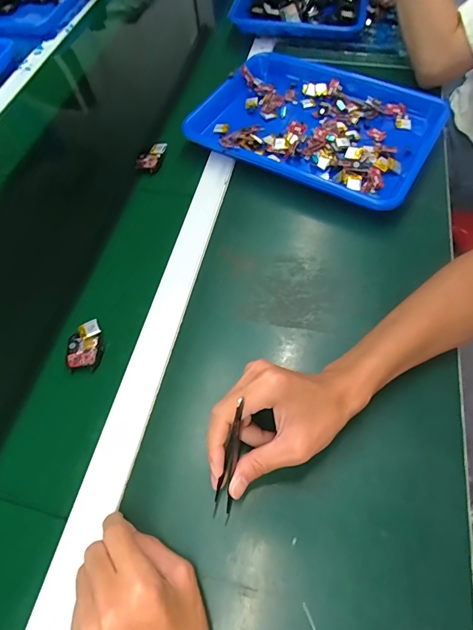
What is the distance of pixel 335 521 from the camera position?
0.321 metres

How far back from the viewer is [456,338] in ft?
1.206

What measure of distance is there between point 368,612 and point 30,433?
0.338 meters

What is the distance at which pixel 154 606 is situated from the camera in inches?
9.71

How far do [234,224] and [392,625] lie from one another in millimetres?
428

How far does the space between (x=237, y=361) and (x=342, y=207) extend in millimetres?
260

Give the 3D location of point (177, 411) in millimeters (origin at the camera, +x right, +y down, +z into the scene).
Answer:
(-59, 96, 374)

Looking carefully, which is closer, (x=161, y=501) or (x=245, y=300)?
(x=161, y=501)

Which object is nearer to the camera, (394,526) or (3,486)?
(394,526)

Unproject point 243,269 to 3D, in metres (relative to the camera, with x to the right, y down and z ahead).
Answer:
(0.008, -0.055, 0.454)

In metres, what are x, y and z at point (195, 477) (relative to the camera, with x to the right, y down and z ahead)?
(-0.037, 0.150, 0.345)

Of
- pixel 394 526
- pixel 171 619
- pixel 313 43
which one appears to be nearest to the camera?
pixel 171 619

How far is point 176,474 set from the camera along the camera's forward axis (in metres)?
0.348

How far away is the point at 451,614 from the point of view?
0.283m

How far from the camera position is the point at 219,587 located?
0.303m

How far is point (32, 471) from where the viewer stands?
0.354 metres

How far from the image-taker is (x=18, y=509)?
345mm

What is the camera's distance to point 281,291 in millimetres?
443

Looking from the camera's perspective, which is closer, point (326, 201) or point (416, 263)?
point (416, 263)

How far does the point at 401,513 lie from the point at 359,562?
0.054 m

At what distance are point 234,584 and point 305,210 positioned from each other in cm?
43.6

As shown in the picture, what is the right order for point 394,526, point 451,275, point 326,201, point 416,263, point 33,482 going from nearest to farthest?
point 394,526 < point 33,482 < point 451,275 < point 416,263 < point 326,201

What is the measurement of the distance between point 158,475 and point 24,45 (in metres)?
0.888
